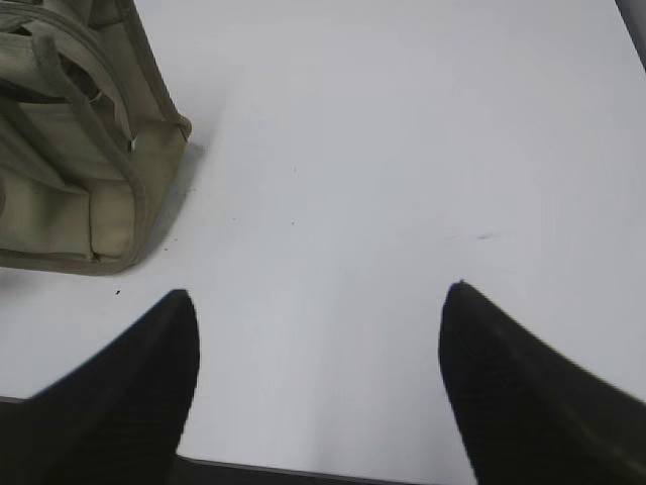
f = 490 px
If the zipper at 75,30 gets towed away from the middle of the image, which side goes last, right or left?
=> Right.
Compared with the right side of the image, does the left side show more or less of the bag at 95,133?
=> More.
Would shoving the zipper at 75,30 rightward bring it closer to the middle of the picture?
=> Yes.
